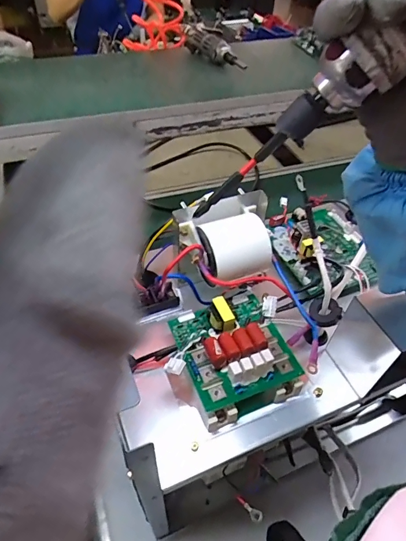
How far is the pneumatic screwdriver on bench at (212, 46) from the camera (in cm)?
78.1
